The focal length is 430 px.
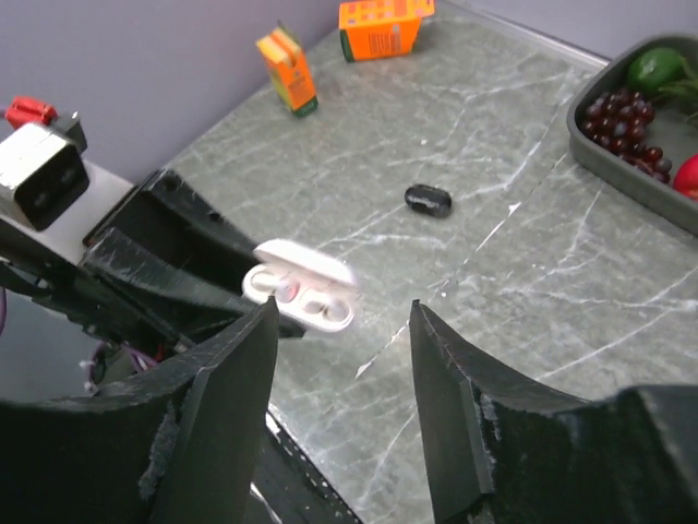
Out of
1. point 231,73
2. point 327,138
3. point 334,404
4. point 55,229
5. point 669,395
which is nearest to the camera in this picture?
point 669,395

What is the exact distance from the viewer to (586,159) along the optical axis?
0.58 m

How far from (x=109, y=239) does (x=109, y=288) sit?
36mm

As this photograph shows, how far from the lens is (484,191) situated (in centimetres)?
61.1

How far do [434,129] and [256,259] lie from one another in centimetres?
50.4

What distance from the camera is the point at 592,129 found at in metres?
0.58

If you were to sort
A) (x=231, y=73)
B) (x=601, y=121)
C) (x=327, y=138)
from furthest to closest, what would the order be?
1. (x=231, y=73)
2. (x=327, y=138)
3. (x=601, y=121)

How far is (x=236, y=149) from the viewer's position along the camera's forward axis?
736 mm

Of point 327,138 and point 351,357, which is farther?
point 327,138

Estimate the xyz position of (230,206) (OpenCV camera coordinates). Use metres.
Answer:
(-0.200, -0.084, 0.679)

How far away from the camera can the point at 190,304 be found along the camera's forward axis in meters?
0.24

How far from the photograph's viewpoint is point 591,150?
546 mm

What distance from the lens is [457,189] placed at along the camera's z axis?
621mm

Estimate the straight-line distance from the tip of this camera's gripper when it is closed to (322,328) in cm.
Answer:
9.0

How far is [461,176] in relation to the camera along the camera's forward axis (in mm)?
629

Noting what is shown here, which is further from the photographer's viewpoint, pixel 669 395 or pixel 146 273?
pixel 146 273

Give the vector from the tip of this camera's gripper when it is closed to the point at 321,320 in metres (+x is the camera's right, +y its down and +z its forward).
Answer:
(-0.014, 0.015, 0.088)

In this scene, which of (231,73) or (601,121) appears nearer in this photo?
(601,121)

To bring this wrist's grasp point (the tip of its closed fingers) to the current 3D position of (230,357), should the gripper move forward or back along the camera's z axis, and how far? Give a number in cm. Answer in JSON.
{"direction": "back", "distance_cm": 5.3}

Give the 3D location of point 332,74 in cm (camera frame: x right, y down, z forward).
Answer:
(-4.5, -33.7, 78.0)

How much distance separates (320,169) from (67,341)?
1.476ft

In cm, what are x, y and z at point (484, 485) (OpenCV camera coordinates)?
(1.9, 3.3, 6.2)

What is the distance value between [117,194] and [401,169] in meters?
0.46

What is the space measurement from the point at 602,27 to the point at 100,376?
0.91 m

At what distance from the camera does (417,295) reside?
0.56m

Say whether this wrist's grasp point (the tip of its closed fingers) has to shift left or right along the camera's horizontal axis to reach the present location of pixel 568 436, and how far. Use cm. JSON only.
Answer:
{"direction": "right", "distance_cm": 2.6}

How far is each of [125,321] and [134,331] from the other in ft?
0.12
